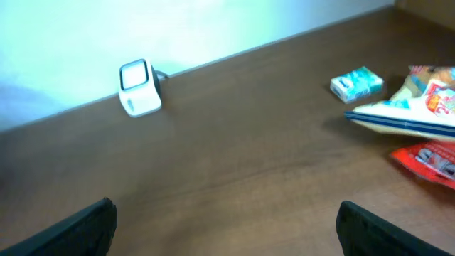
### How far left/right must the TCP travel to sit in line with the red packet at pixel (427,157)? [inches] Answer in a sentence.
The lateral move that lines the hand up with the red packet at pixel (427,157) is 10.7 in to the right.

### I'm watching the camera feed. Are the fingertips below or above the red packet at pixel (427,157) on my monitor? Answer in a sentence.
The fingertips appear below the red packet at pixel (427,157) in the photo.

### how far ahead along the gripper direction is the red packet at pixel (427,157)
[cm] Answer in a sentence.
The red packet at pixel (427,157) lies ahead of the gripper tips, along the gripper axis, by 19.5 cm.

